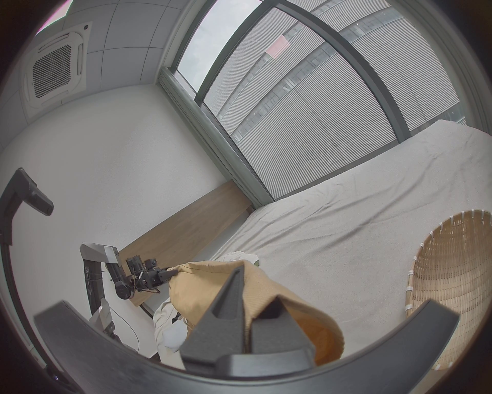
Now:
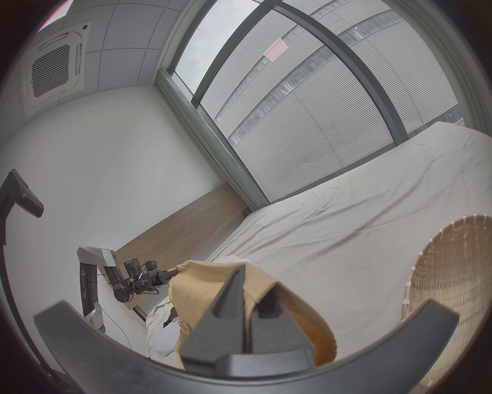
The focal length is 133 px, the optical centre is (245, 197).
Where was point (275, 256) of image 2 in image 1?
[282, 251]
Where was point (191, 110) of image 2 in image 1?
[194, 108]
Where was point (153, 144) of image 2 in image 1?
[157, 143]
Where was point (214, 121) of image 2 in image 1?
[217, 119]
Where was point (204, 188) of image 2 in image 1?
[208, 186]
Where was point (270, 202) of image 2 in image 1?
[275, 198]
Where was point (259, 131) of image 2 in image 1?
[263, 128]
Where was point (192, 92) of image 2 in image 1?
[195, 90]
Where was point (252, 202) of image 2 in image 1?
[256, 199]
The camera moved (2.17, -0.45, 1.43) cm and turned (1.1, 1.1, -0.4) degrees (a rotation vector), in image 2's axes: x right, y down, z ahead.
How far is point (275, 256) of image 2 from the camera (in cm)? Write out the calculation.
In image 1: (282, 251)
Lens distortion: small
With the camera's turn undone = (282, 251) rotated by (-1.1, -1.1, 0.4) degrees = (279, 254)
Shift in x = 279 - 275 = 4 px, too small to triangulate
Depth by eye ≈ 54.4 cm
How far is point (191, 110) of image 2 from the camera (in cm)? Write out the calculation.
In image 1: (194, 108)
Lens distortion: too large to triangulate
Depth by eye ≈ 132.3 cm
